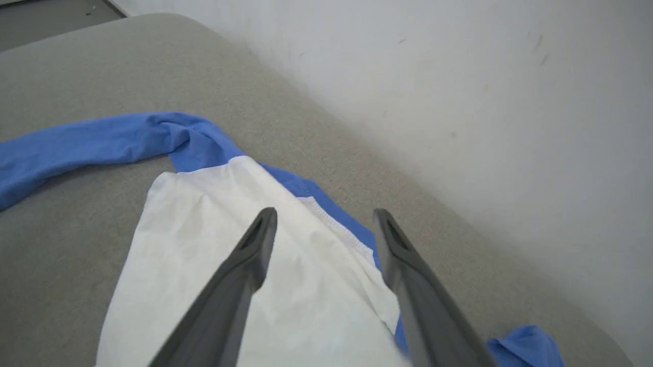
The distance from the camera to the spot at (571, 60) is 0.26 m.
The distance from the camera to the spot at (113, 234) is 0.27 m.
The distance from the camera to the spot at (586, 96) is 0.27 m.
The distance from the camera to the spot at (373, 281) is 0.27 m.
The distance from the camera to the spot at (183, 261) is 0.26 m.
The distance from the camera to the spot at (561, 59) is 0.27 m.
